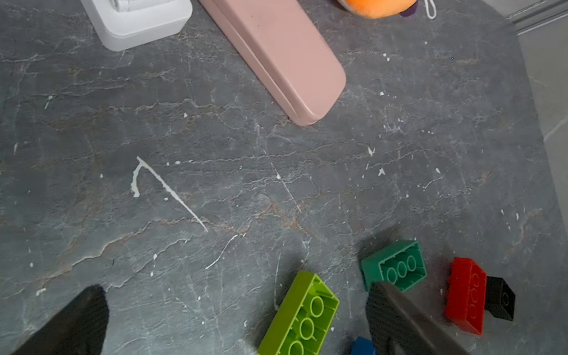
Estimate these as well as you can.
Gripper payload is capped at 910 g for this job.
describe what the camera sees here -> A dark marbled surface with a few colored toy bricks near the bottom right, and a pink object, a white object and part of something orange along the top, with dark gripper fingers at the bottom.
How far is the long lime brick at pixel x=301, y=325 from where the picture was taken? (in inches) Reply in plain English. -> Maybe 9 inches.
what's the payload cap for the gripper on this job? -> 910 g
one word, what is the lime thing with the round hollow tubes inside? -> Brick
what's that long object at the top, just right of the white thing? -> smooth pink rounded case or bar
